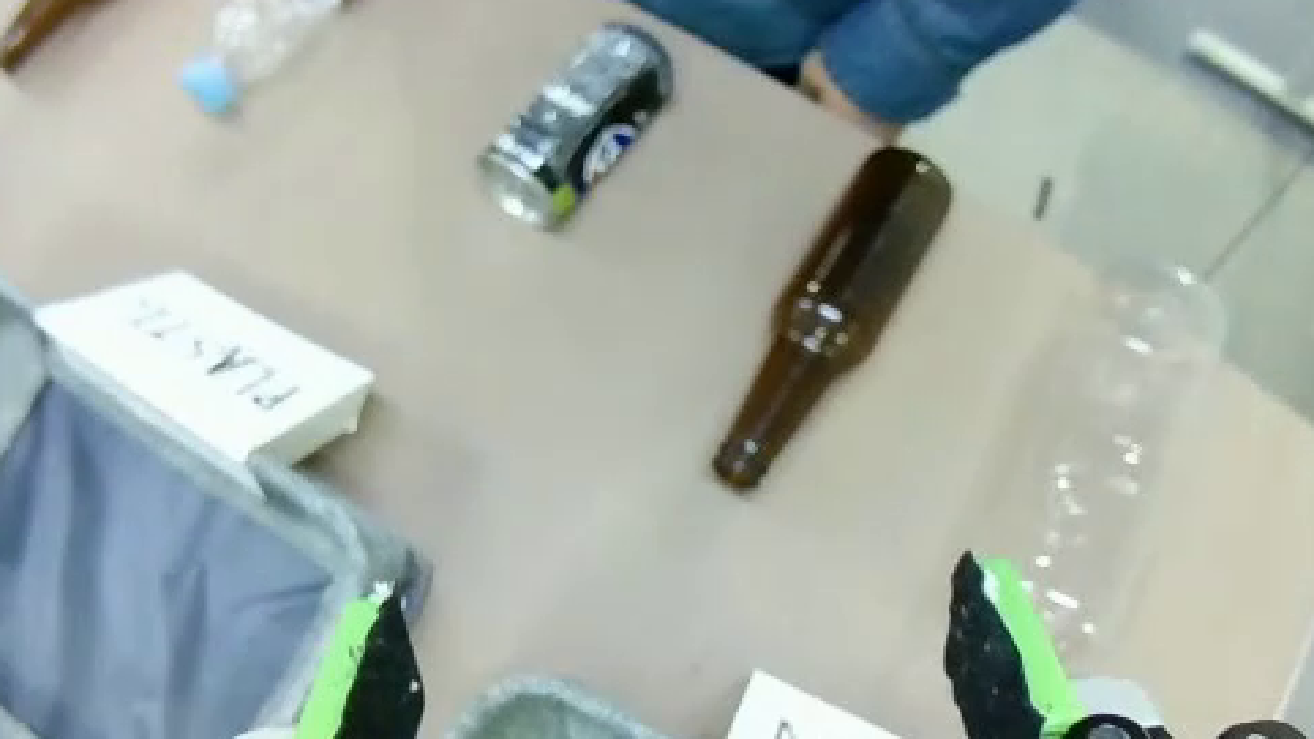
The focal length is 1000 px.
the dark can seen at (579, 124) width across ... 57 millimeters
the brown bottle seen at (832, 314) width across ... 51 millimeters
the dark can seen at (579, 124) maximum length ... 123 millimeters
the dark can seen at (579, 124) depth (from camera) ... 496 millimeters
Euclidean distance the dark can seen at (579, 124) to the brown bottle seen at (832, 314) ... 160 millimeters
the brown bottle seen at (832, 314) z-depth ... 465 millimeters
